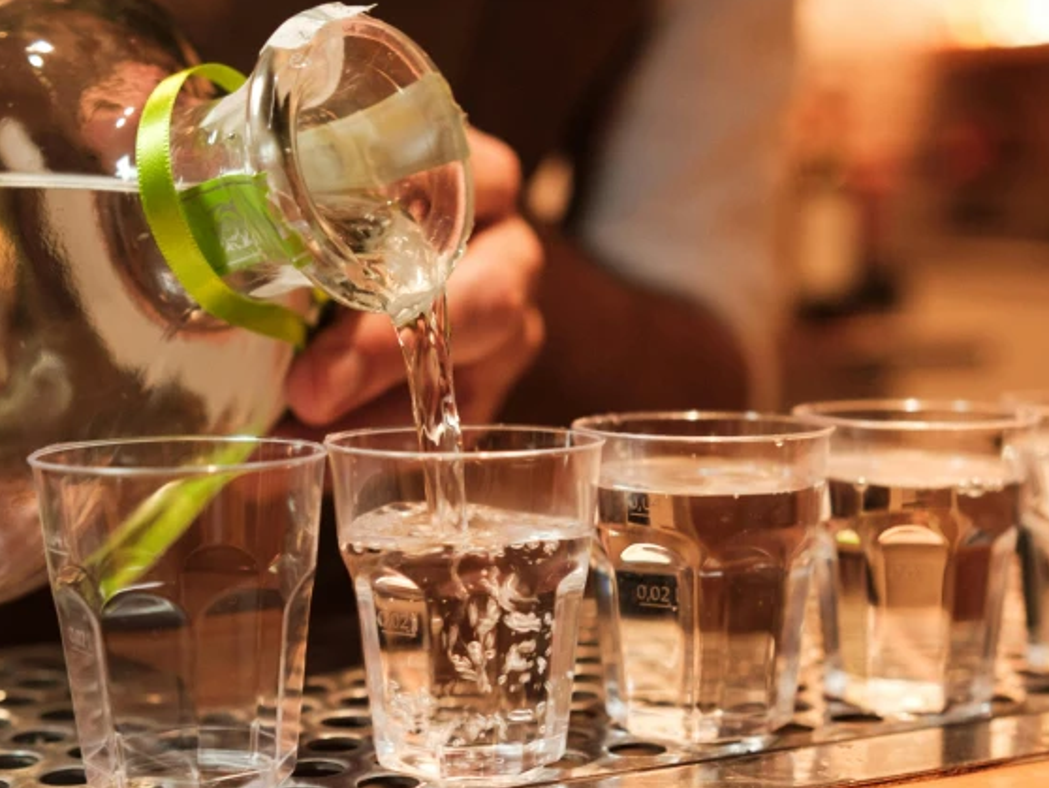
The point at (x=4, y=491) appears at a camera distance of 15.9 inches.
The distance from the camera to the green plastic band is 15.0 inches.
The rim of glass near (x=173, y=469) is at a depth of 14.5 inches.
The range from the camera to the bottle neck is 15.3 inches.
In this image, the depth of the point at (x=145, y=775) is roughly 14.8 inches.
